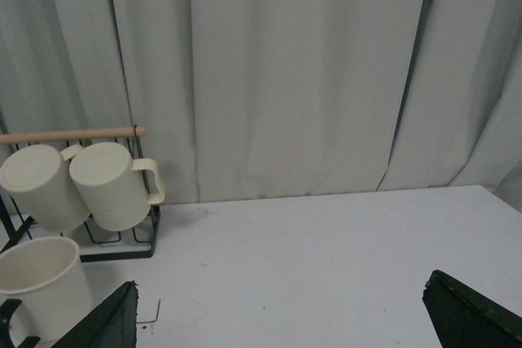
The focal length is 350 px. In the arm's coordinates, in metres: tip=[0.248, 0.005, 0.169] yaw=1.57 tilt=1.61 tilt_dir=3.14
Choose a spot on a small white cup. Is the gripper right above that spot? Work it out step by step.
Small white cup: pixel (34, 175)
Going straight down, the gripper lands: below the picture
Offset right in the picture: about -0.258 m
Offset up in the picture: about 0.312 m
Picture right, in the arm's axes = (cos(yaw), sin(yaw)) = (cos(1.57), sin(1.57)) = (0.001, 1.000)
Picture up, in the arm's axes = (-sin(yaw), cos(yaw)) = (-1.000, 0.001)
Move = offset right * picture right + offset up * picture up = -0.258 * (0.001, 1.000) + 0.312 * (-1.000, 0.001) = (-0.312, -0.258) m
Target = tip + move = (0.248, 0.005) + (-0.312, -0.258) = (-0.064, -0.253) m
Length of the move = sqrt((-0.312)^2 + (-0.258)^2) = 0.405 m
Lined up (within 0.02 m)? 0.405 >= 0.02, so no
